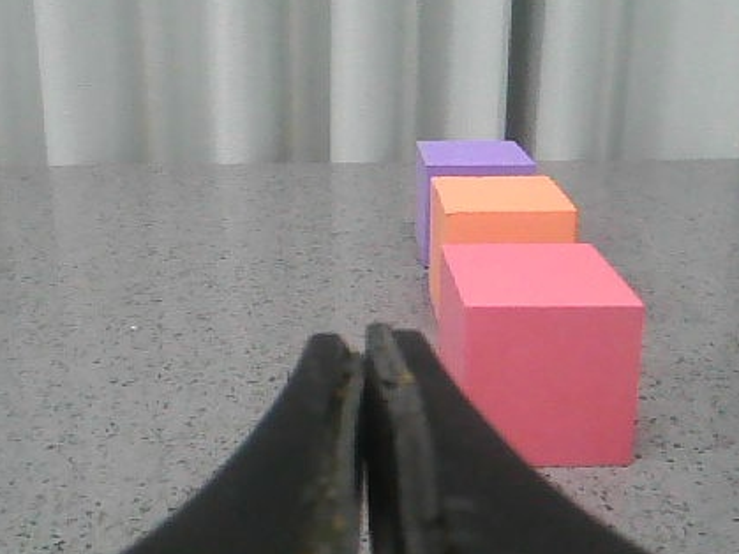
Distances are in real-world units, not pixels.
Question: I'm wondering how far the spot at (545, 217) is from the spot at (231, 71).
Answer: 38 cm.

Question: Distance of the spot at (545, 166) from the lens?
Answer: 71 cm.

Question: At what distance from the camera does the spot at (531, 544) appear?
Answer: 7 cm.

